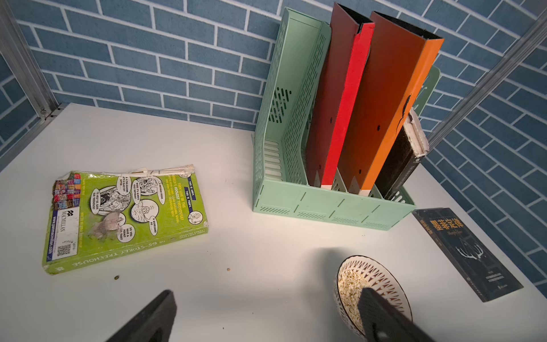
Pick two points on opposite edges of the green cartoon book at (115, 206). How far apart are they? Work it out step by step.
True span ≈ 13.0 cm
Opposite edges: (106, 173), (128, 254)
Span in pixels = √((128 − 106)² + (254 − 173)²) = 84 px
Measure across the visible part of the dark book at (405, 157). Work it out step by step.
True span ≈ 13.5 cm
Opposite edges: (385, 199), (421, 127)
Span in pixels = √((421 − 385)² + (199 − 127)²) = 80 px
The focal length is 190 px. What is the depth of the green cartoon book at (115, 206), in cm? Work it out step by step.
Distance = focal length × true span ÷ span in pixels = 190 × 13.0 ÷ 84 = 29.4 cm
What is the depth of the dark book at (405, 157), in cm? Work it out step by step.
Distance = focal length × true span ÷ span in pixels = 190 × 13.5 ÷ 80 = 32.1 cm
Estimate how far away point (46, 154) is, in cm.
34.8
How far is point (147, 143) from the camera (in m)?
0.429
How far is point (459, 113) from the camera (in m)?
0.635
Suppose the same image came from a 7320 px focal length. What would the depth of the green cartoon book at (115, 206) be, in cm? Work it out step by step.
Distance = focal length × true span ÷ span in pixels = 7320 × 13.0 ÷ 84 = 1132.9 cm
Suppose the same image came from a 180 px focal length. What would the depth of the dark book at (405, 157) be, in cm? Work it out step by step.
Distance = focal length × true span ÷ span in pixels = 180 × 13.5 ÷ 80 = 30.4 cm
